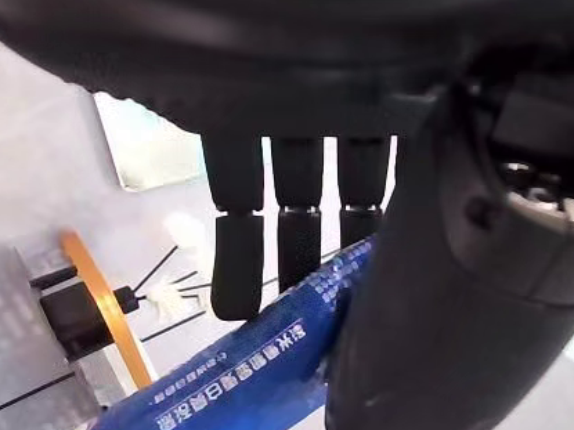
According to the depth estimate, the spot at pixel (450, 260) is 5.5 centimeters from the camera.
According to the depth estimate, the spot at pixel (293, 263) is 15.5 centimeters from the camera.
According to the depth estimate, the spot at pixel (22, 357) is 42.9 centimeters from the camera.
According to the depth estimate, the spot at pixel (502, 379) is 6.1 centimeters from the camera.
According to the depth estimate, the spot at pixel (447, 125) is 5.5 centimeters from the camera.
